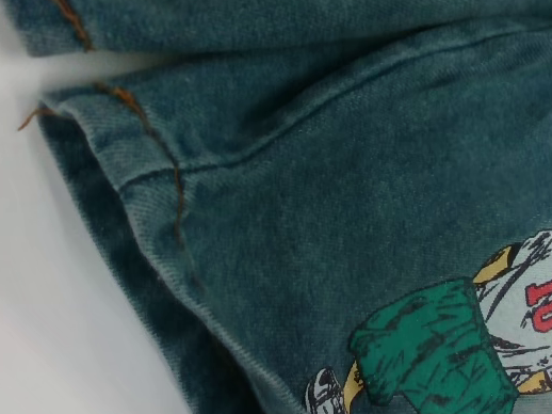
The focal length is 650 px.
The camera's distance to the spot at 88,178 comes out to 15.2 centimetres.
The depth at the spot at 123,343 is 15.5 centimetres.
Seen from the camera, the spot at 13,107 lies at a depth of 14.9 centimetres.
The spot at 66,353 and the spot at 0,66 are 6.7 centimetres apart.
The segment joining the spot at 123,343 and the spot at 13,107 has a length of 6.0 centimetres.
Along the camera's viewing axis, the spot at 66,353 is 14.8 centimetres out.
